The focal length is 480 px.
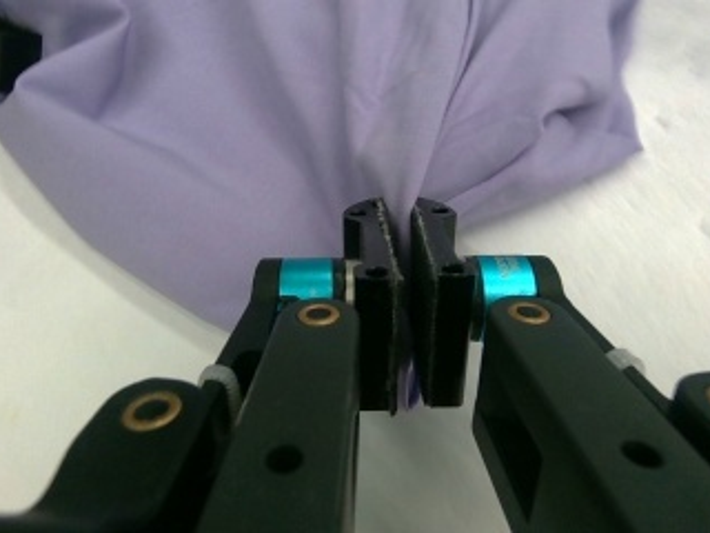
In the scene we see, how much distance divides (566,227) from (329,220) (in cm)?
5.6

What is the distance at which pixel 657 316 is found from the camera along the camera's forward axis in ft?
0.333

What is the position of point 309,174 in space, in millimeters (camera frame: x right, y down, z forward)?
(-11, -23, 118)

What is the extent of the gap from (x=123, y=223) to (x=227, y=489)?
9.6cm

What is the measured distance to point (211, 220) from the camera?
0.116m

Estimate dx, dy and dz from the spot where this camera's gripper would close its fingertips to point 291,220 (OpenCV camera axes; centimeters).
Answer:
(-2.4, -1.7, 0.1)

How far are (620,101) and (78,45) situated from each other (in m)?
0.147

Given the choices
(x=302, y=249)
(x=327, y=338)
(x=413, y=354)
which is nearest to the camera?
(x=327, y=338)

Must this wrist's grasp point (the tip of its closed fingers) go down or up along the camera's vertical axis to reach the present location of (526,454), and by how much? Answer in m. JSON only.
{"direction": "down", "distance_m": 0.019}

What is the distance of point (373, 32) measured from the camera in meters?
0.123

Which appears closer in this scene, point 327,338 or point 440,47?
point 327,338

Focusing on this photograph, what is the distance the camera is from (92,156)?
0.421ft

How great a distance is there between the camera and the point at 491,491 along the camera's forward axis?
92 mm

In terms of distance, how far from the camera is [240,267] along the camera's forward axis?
0.110 meters

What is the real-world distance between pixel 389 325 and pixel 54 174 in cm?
10.9

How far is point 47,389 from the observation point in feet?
0.387

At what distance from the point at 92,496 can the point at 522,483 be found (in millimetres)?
52

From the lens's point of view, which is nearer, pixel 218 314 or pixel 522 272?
pixel 522 272

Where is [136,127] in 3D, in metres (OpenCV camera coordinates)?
(-0.061, -0.039, 0.135)

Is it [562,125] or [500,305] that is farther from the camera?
[562,125]

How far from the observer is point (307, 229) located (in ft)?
0.367

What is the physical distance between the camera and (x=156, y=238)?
117 mm

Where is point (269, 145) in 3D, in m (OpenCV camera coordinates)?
(-0.022, -0.031, 0.124)

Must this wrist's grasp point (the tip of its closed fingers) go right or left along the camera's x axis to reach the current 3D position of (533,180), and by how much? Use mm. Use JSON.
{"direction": "right", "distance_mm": 30}

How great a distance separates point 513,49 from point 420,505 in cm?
10.3

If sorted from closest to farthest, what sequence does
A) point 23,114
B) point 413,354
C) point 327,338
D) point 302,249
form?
point 327,338 < point 413,354 < point 302,249 < point 23,114

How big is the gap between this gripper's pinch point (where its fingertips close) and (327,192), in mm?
29
